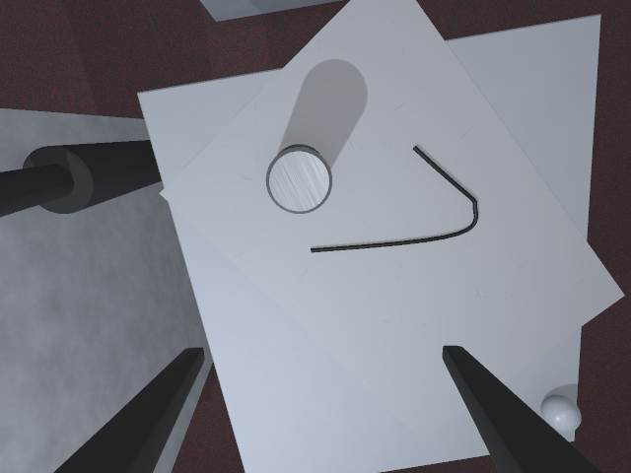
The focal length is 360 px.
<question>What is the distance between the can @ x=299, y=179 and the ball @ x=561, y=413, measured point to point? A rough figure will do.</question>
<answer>58 cm</answer>
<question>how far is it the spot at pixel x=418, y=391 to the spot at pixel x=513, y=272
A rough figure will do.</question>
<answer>25 cm</answer>
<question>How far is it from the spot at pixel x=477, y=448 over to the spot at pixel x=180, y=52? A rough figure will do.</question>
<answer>135 cm</answer>
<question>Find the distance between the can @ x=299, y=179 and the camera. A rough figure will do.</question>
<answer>39 cm</answer>
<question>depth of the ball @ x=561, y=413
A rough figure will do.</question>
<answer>58 cm</answer>
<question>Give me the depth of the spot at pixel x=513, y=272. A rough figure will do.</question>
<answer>55 cm</answer>
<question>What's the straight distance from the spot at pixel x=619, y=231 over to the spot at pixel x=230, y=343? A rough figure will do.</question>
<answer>161 cm</answer>
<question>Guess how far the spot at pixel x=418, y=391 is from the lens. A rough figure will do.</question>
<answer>61 cm</answer>
